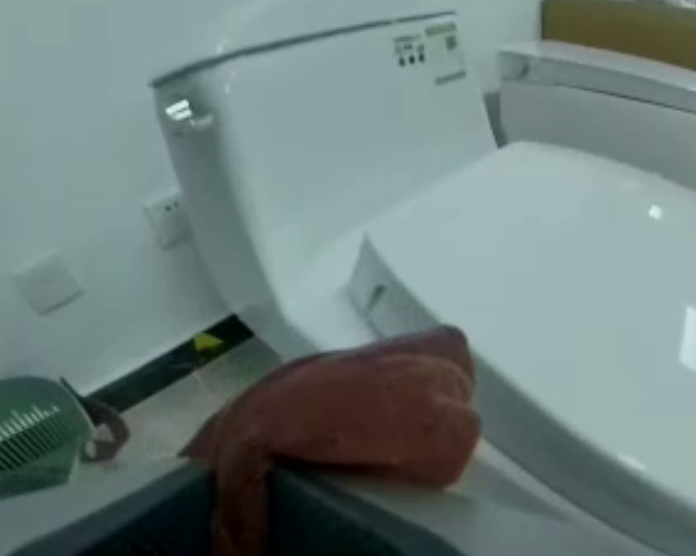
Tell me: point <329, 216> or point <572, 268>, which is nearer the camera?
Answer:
point <572, 268>
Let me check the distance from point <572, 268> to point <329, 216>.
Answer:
22.2cm
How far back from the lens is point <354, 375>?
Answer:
10.3cm
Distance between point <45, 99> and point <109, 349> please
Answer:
47.4cm
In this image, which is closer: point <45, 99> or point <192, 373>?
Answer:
point <45, 99>
